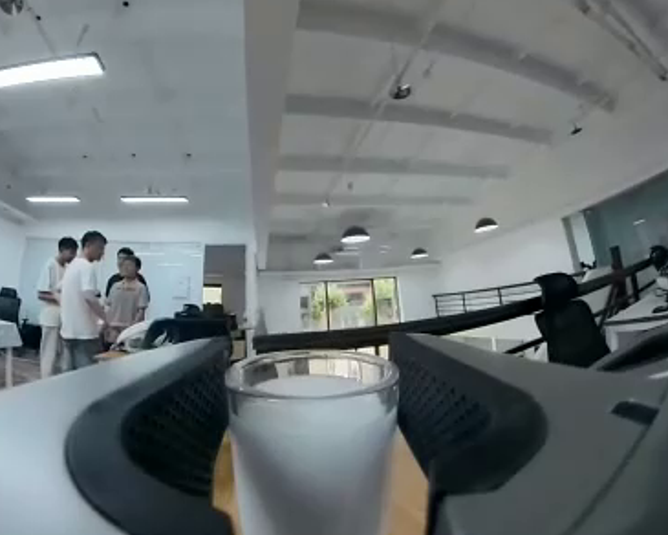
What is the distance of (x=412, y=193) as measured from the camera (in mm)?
6442

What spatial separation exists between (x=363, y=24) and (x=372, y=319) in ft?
21.168

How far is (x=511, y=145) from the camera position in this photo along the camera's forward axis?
15.536 feet

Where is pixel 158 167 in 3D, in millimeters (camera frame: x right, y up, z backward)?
(-3308, 1758, -4303)

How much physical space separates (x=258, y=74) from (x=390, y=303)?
6.955 meters

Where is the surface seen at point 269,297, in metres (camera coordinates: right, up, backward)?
(-1.559, -0.770, -6.736)

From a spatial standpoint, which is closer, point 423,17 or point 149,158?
point 423,17

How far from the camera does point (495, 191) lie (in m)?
6.274

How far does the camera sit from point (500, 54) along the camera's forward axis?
7.740ft

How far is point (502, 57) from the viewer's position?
2372 mm

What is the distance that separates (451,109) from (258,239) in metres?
3.670

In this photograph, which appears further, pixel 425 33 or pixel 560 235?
pixel 560 235

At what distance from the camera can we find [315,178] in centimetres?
530.3

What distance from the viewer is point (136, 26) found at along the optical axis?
5.190 ft

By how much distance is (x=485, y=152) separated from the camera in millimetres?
5025

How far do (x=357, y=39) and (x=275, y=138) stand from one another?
181.4 cm

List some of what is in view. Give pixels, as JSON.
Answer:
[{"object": "cup", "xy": [313, 475]}]

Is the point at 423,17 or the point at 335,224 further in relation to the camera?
the point at 335,224
